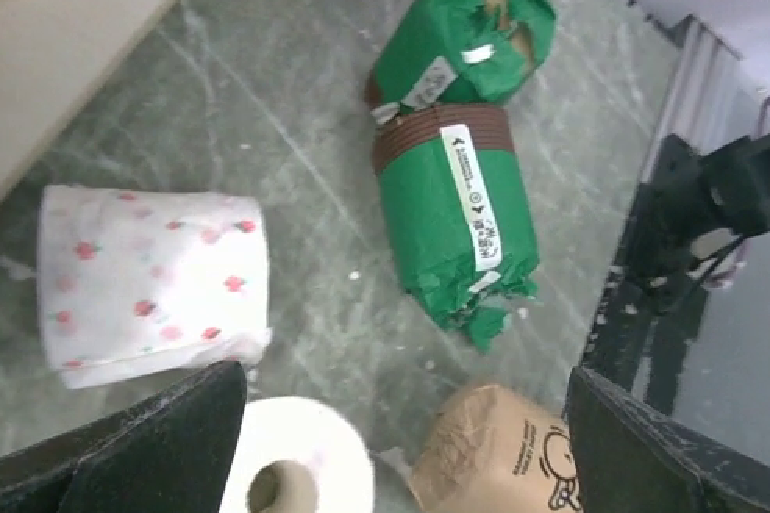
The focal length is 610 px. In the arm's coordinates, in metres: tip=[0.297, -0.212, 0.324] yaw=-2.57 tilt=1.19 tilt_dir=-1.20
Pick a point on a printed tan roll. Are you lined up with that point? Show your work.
Printed tan roll: pixel (495, 473)
Where the gripper would land if it went straight down: (273, 433)
Error right in the image ≈ 0.146 m
Error up in the image ≈ -0.019 m
Image right, in the arm's axes = (cos(yaw), sin(yaw)) = (cos(-2.57), sin(-2.57)) = (-0.841, -0.541)
Image up, in the arm's axes = (-sin(yaw), cos(yaw)) = (0.541, -0.841)
Move = error right * image right + error up * image up = 0.146 * (-0.841, -0.541) + (-0.019) * (0.541, -0.841) = (-0.133, -0.063) m
Target = tip + move = (0.297, -0.212) + (-0.133, -0.063) = (0.164, -0.275) m
Length of the move = sqrt((-0.133)^2 + (-0.063)^2) = 0.147 m
Lined up (within 0.02 m)? 0.147 >= 0.02, so no
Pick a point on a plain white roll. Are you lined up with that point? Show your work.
Plain white roll: pixel (300, 469)
Where the gripper would land if it went straight down: (273, 433)
Error right in the image ≈ 0.016 m
Error up in the image ≈ -0.019 m
Image right, in the arm's axes = (cos(yaw), sin(yaw)) = (cos(-2.57), sin(-2.57)) = (-0.841, -0.541)
Image up, in the arm's axes = (-sin(yaw), cos(yaw)) = (0.541, -0.841)
Move = error right * image right + error up * image up = 0.016 * (-0.841, -0.541) + (-0.019) * (0.541, -0.841) = (-0.024, 0.007) m
Target = tip + move = (0.297, -0.212) + (-0.024, 0.007) = (0.273, -0.205) m
Length of the move = sqrt((-0.024)^2 + 0.007^2) = 0.025 m
Lined up (within 0.02 m)? 0.025 >= 0.02, so no
